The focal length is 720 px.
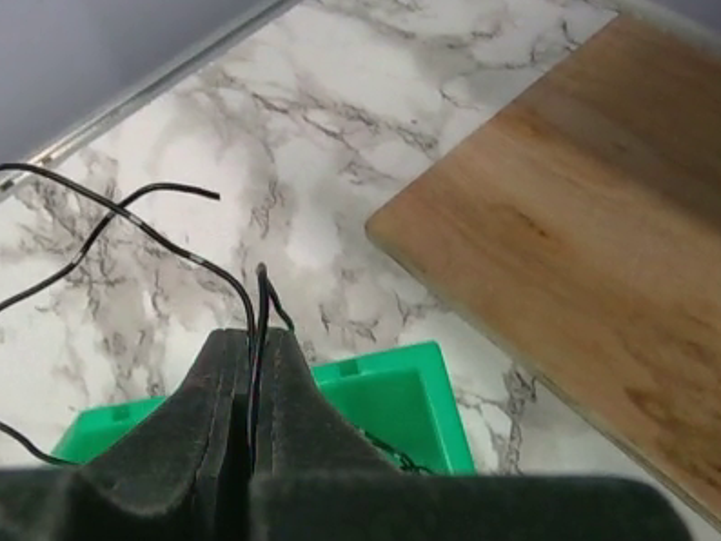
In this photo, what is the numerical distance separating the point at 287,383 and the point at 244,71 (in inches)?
15.75

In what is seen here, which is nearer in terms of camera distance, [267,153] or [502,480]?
[502,480]

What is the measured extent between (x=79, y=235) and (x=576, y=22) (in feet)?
1.122

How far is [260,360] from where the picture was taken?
121 mm

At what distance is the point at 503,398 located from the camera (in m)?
0.343

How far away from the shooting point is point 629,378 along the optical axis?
1.086ft

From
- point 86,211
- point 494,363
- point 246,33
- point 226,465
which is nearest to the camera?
point 226,465

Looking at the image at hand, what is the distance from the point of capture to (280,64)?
0.473 m

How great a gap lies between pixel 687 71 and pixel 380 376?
0.282m

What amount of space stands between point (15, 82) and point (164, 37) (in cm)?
11.6

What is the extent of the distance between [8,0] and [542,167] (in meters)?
0.336

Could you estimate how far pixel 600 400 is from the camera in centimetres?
32.7

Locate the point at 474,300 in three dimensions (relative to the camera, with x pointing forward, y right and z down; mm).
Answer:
(357, 55, 14)

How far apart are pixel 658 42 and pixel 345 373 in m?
0.301

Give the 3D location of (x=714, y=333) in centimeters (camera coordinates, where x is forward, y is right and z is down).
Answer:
(33.8, 15.9, 2.8)

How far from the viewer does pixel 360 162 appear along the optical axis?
424 mm

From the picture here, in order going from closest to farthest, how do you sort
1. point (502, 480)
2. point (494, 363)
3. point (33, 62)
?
point (502, 480)
point (494, 363)
point (33, 62)

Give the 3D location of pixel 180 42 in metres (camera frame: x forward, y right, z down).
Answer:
(0.527, -0.137, -0.173)

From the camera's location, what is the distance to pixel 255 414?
0.316 feet

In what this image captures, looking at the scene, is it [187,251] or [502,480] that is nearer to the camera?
[502,480]

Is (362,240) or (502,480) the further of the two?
(362,240)

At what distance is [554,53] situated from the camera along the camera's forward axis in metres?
0.458

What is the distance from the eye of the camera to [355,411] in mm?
287
